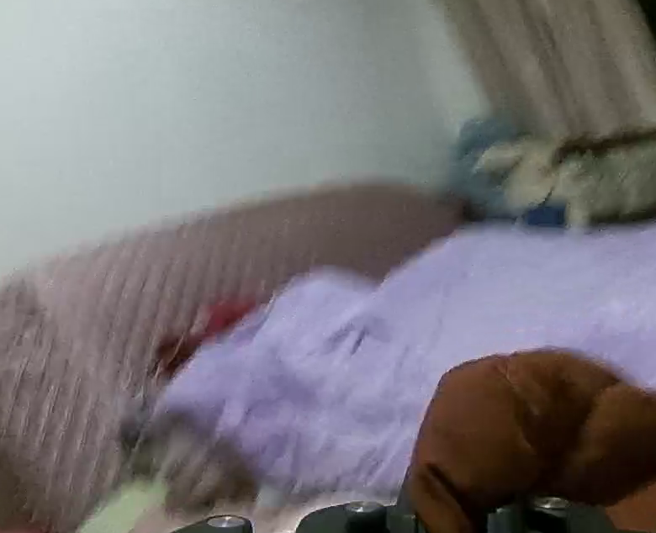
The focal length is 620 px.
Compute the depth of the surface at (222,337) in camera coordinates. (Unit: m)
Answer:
approximately 1.20 meters
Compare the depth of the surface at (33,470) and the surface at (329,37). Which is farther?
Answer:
the surface at (329,37)
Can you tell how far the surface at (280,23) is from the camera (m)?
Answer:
approximately 2.38 meters
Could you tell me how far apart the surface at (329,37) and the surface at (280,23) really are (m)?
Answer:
approximately 0.25 meters
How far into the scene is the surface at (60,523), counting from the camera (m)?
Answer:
approximately 1.12 meters
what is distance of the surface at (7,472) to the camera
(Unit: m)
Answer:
approximately 1.16 meters
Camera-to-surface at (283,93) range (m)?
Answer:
approximately 2.32 meters
